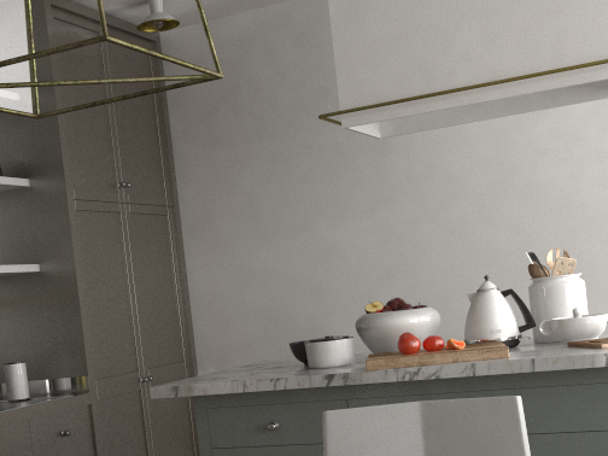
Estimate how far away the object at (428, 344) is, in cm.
318.2
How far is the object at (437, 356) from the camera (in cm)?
319.5
